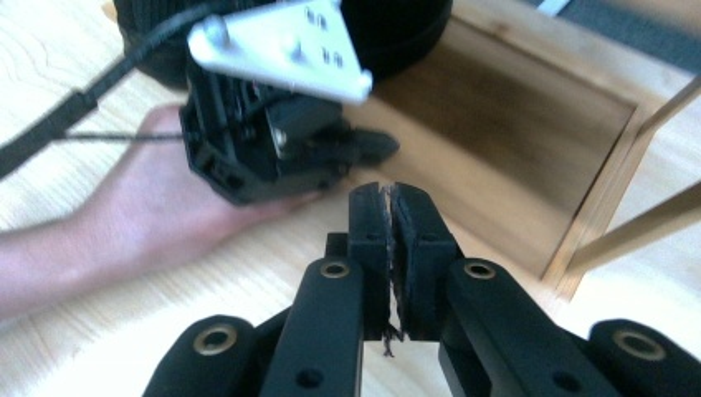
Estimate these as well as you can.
How far back from the lens is pixel x=622, y=156?
The camera sees pixel x=622, y=156 at a depth of 10.8 inches.

Give me the range from the camera to pixel x=276, y=225.
The distance from the camera to pixel x=276, y=225 is 9.8 inches.

How much farther than pixel x=250, y=27 is pixel x=425, y=169 from the camera?
Pixel x=425, y=169 is farther from the camera than pixel x=250, y=27 by 6.0 inches.

How far from the camera would you say pixel x=577, y=229 is?
Pixel x=577, y=229 appears at a camera distance of 9.6 inches.

